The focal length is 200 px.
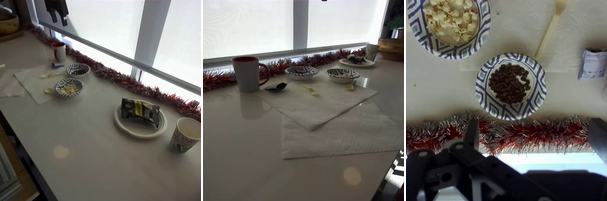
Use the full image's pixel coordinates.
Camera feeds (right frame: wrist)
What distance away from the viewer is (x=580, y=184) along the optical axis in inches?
3.54

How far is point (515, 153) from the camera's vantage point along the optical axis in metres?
0.505

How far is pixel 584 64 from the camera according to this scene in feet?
1.411

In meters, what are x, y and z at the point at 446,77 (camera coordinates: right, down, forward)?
(-0.135, -0.050, 0.452)

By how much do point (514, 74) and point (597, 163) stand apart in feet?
1.077

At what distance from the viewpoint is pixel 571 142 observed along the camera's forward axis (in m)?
0.490

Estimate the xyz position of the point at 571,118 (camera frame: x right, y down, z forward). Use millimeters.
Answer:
(154, 42, 497)

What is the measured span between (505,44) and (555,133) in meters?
0.233

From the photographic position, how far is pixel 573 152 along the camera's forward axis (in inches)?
20.51

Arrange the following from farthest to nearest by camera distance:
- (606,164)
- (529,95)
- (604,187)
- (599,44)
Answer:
(529,95) > (599,44) > (606,164) > (604,187)

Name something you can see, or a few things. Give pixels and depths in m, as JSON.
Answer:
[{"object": "packet", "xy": [594, 65], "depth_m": 0.428}, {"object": "popcorn bowl", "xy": [450, 51], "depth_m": 0.397}]

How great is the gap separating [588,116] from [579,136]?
0.053 metres

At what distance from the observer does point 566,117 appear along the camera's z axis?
49.8 centimetres

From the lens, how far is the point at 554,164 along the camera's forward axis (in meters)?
0.545

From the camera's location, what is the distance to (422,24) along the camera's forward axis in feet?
1.270

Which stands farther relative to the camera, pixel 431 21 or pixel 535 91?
pixel 535 91

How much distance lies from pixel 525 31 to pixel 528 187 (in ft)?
1.230

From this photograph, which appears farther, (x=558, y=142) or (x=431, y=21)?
(x=558, y=142)
